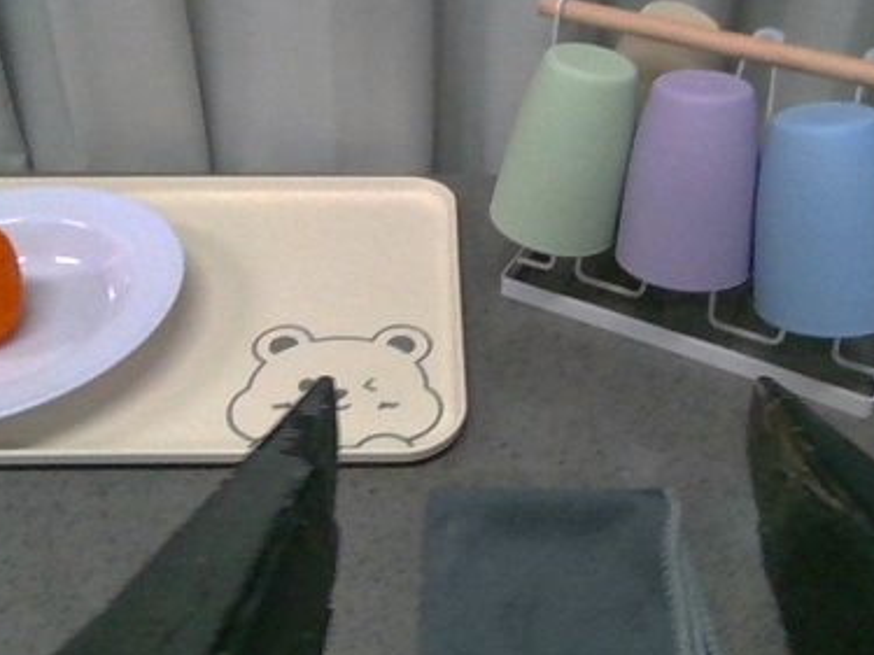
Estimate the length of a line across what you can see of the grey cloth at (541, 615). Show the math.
Real size: about 12.0 cm
Edge pixels: (423, 615), (705, 615)
Size in pixels = 705 - 423 = 282 px
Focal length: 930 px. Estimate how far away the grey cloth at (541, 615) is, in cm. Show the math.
Distance from the camera = focal length * real size / size in pixels = 930 * 12.0 / 282 = 39.6 cm
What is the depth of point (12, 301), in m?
0.545
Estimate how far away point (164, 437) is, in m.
0.496
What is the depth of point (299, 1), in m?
0.660
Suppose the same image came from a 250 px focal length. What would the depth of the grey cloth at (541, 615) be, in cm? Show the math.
Distance from the camera = focal length * real size / size in pixels = 250 * 12.0 / 282 = 10.6 cm
